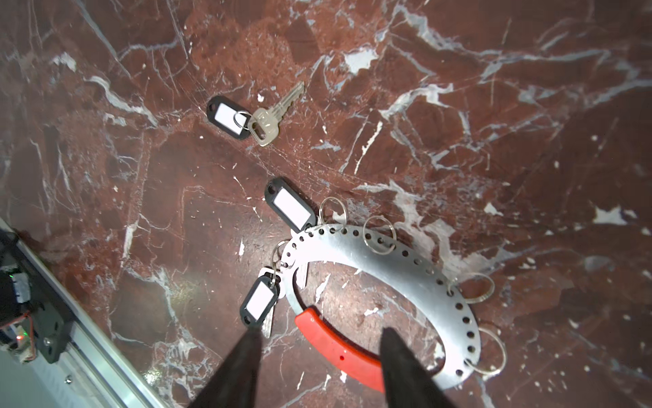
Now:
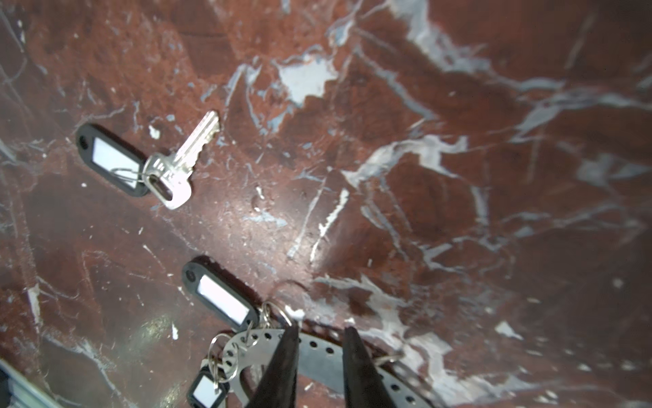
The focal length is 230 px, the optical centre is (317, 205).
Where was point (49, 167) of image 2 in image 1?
[180, 127]
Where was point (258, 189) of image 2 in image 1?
[323, 127]
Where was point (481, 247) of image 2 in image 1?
[467, 149]
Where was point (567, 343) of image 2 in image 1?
[534, 214]
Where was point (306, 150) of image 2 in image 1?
[357, 100]
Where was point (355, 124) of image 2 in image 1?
[388, 82]
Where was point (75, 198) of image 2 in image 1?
[191, 147]
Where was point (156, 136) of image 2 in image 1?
[261, 100]
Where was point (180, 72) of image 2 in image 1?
[284, 62]
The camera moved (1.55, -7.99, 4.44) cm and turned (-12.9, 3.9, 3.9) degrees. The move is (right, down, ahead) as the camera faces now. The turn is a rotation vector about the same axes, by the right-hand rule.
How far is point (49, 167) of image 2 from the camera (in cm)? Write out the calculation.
In image 1: (180, 127)
Lens distortion: small
Corrected for the turn = (180, 127) rotated by (12.9, -3.9, -3.9) degrees = (133, 70)
Shift in y = 70 - 167 = -97 px
Pixels from centre = 70 - 205 = -135 px
Depth = (focal length * move down - pixels from centre * move ahead) / shift = (230 * (-7.99) - (-135) * 4.44) / (-97) = (-1837.7 - (-599.4)) / (-97) = -1238.3 / (-97) = 12.8 cm
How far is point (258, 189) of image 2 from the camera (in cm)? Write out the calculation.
In image 1: (323, 127)
Lens distortion: small
Corrected for the turn = (323, 127) rotated by (12.9, -3.9, -3.9) degrees = (299, 63)
Shift in y = 63 - 189 = -126 px
Pixels from centre = 63 - 205 = -142 px
Depth = (focal length * move down - pixels from centre * move ahead) / shift = (230 * (-7.99) - (-142) * 4.44) / (-126) = (-1837.7 - (-630.48)) / (-126) = -1207.22 / (-126) = 9.6 cm
